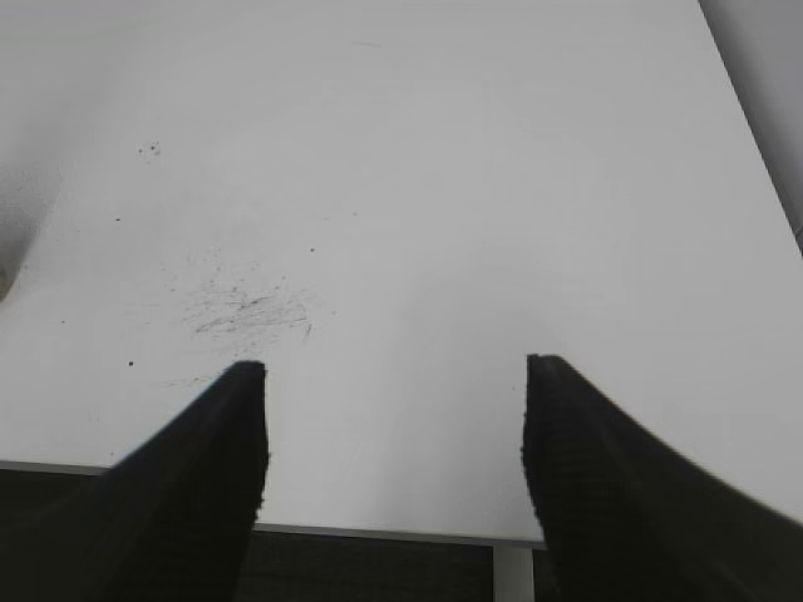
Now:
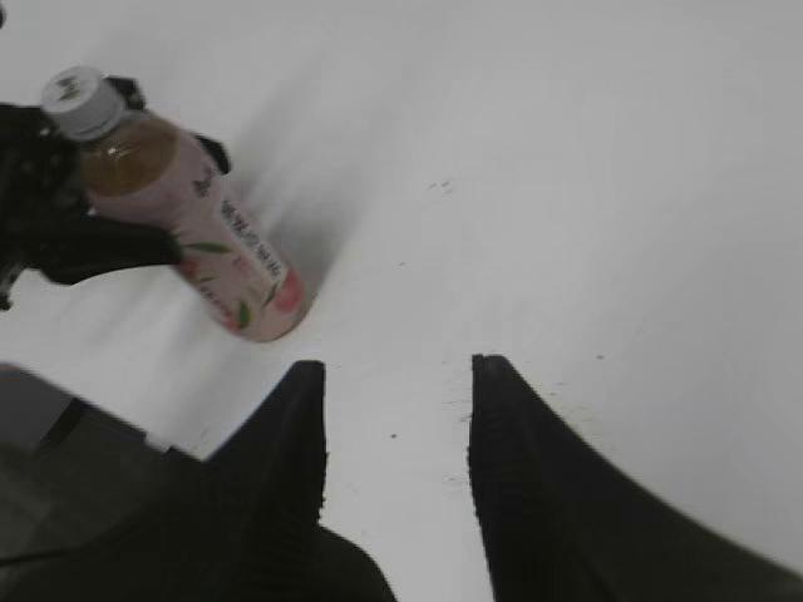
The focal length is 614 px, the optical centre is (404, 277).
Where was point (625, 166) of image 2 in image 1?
[348, 101]
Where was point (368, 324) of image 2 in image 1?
[126, 256]
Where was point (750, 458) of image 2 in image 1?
[472, 290]
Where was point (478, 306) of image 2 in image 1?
[236, 223]
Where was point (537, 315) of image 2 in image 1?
[291, 221]
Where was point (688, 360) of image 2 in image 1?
[417, 232]
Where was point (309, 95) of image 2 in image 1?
[33, 70]
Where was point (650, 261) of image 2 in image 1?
[378, 168]
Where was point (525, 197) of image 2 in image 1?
[266, 133]
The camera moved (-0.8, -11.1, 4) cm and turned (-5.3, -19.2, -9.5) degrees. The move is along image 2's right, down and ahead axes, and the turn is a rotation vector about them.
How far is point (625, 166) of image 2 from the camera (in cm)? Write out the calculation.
In image 1: (348, 101)
Lens distortion: small
With the camera's turn undone = (348, 101) rotated by (5.3, 19.2, 9.5) degrees = (595, 40)
Disparity in y = 40 - 166 = -126 px
Pixels from centre = 40 - 277 = -237 px
Depth = (focal length * move down - pixels from centre * move ahead) / disparity = (614 * (-11.1) - (-237) * 4) / (-126) = (-6815.4 - (-948)) / (-126) = -5867.4 / (-126) = 46.6 cm
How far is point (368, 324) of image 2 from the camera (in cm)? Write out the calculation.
In image 1: (126, 256)
Lens distortion: small
With the camera's turn undone = (126, 256) rotated by (5.3, 19.2, 9.5) degrees = (357, 177)
Disparity in y = 177 - 324 = -147 px
Pixels from centre = 177 - 277 = -100 px
Depth = (focal length * move down - pixels from centre * move ahead) / disparity = (614 * (-11.1) - (-100) * 4) / (-147) = (-6815.4 - (-400)) / (-147) = -6415.4 / (-147) = 43.6 cm
